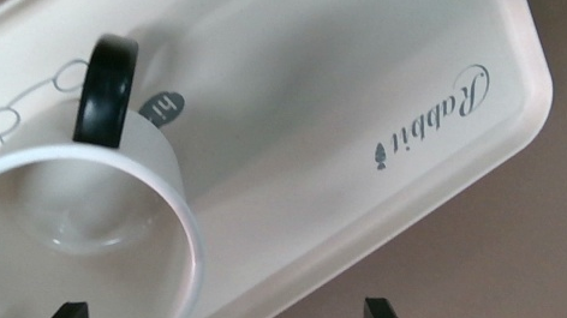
If the robot picked up the tray located at 320,0, it would carry it to the cup by moving it to the left in the frame.
The way the tray located at 320,0 must go, vertically in the frame, to land at the cup is down.
